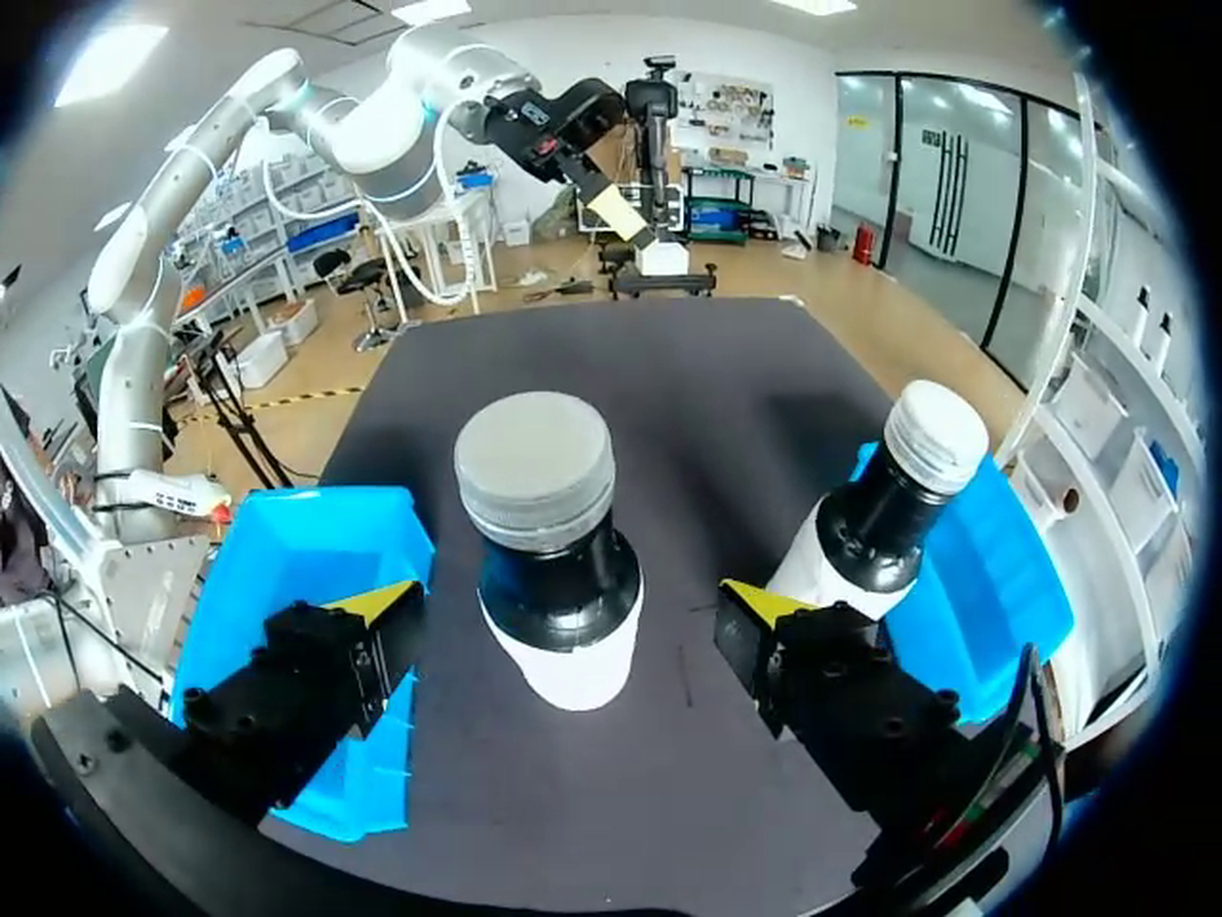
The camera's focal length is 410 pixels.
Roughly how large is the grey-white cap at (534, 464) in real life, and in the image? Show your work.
Real size ≈ 4.1 cm
Edge pixels: (534, 392), (534, 551)
Size in the image = 551 − 392 = 159 px
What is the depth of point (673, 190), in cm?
285.9
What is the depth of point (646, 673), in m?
0.224
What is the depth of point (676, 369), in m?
0.468
